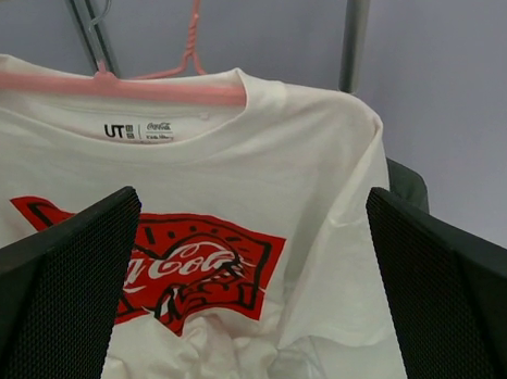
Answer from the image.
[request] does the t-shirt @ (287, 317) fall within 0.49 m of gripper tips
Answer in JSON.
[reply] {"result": true}
